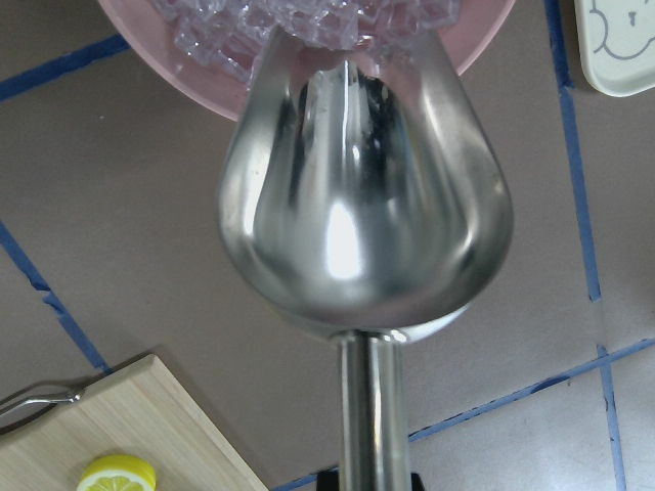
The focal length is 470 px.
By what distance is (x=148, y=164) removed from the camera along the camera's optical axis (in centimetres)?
31.6

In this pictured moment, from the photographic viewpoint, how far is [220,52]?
242mm

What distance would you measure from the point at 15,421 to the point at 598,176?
49.8 cm

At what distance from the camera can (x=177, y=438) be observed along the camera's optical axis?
0.390 metres

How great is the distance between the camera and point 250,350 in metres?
0.384

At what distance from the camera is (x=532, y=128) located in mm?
345

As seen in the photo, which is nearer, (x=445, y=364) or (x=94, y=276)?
(x=94, y=276)

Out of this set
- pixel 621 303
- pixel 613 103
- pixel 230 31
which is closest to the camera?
pixel 230 31

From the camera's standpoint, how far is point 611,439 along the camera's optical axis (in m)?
0.491

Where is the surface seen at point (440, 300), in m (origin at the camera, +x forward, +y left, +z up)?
(0.138, -0.033, -0.016)

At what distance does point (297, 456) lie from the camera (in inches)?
17.20

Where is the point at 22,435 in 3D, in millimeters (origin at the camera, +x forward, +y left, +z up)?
(369, 241, -150)

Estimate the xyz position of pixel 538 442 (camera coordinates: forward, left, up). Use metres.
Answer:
(0.477, -0.212, -0.201)

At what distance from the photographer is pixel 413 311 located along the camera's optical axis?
0.134 metres

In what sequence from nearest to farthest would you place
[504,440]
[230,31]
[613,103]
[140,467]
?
[230,31], [613,103], [140,467], [504,440]

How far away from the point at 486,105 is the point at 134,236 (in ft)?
0.868

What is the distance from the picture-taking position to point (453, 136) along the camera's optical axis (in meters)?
0.147

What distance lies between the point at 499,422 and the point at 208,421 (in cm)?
27.5

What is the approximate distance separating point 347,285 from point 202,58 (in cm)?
16.7

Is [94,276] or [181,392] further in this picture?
[181,392]

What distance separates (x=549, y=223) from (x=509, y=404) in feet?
0.603

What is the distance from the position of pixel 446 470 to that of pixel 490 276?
0.394 meters

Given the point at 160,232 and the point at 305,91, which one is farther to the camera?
the point at 160,232
